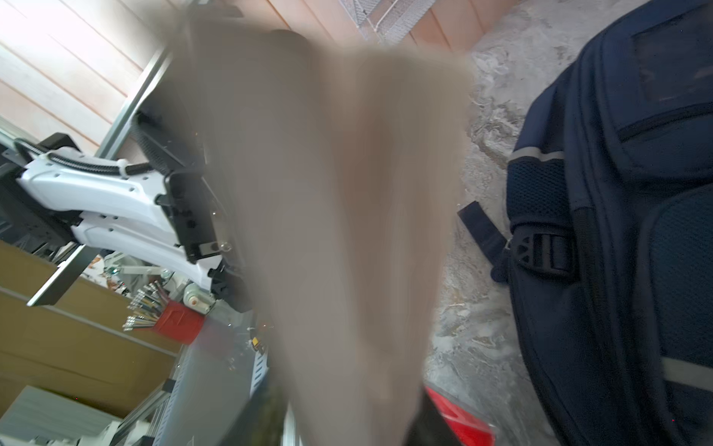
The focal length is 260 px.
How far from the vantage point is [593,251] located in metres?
0.177

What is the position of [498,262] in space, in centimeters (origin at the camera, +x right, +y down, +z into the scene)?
(13.1, 3.4, 24.7)

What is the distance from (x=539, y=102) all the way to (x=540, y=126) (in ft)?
0.132

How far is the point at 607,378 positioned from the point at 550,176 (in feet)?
0.486

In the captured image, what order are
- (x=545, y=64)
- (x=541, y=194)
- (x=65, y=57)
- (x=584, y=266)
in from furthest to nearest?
(x=65, y=57) → (x=545, y=64) → (x=541, y=194) → (x=584, y=266)

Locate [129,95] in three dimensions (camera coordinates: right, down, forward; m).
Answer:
(-0.474, -0.249, 0.494)

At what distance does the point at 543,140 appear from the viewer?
0.825ft

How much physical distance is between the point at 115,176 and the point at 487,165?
1.500 ft

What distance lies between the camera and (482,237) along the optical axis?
28.5 centimetres

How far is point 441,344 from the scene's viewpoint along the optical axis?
0.832 feet

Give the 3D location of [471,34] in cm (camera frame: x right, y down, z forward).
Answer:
(26.1, -40.2, 59.9)

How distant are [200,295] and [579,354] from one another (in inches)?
33.57

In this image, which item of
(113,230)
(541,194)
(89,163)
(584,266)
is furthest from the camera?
(113,230)

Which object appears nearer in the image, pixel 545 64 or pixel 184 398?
pixel 545 64

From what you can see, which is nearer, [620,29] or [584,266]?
[584,266]

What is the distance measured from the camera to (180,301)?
734mm

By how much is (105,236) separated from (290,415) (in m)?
0.415

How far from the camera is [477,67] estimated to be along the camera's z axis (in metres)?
0.492

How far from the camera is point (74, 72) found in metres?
0.479

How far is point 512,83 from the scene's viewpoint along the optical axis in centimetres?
39.9

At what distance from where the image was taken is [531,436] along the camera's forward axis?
0.182 m

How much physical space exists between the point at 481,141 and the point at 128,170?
1.504 feet

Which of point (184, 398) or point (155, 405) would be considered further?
point (155, 405)
